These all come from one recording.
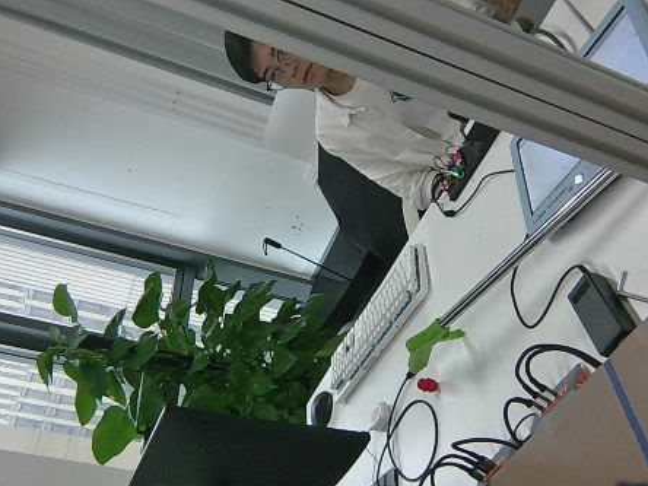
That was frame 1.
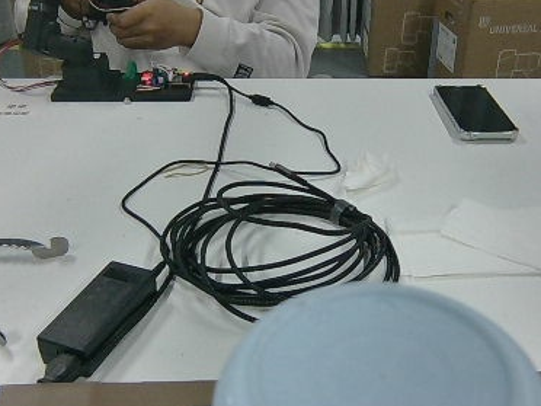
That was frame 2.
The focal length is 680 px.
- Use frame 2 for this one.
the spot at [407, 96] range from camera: 99 cm
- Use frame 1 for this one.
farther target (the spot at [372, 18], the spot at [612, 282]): The spot at [612, 282]
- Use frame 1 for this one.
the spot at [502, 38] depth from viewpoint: 43 cm
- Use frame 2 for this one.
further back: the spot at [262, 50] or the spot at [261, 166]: The spot at [262, 50]
